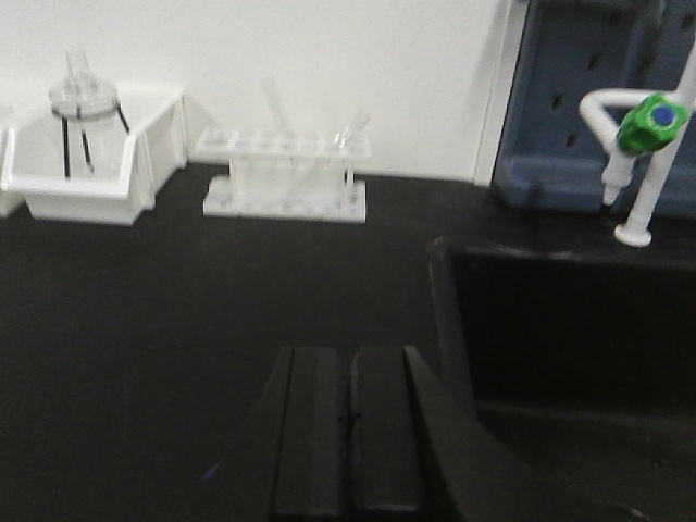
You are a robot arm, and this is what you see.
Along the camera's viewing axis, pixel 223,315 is fifty-five centimetres out.
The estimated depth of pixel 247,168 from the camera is seventy-one centimetres.
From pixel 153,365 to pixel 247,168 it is thirty-one centimetres.
